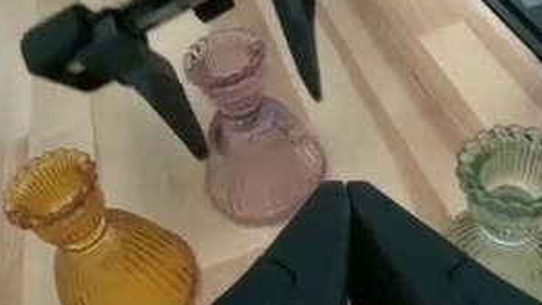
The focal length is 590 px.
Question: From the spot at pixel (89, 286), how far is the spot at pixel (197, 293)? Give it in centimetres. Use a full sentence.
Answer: The 3D distance between the spot at pixel (89, 286) and the spot at pixel (197, 293) comes to 5.6 cm.

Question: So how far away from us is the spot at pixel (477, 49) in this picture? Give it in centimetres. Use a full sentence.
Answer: Looking through the camera, the spot at pixel (477, 49) is about 37.8 cm away.

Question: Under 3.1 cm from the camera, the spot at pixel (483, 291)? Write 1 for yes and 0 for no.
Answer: 0

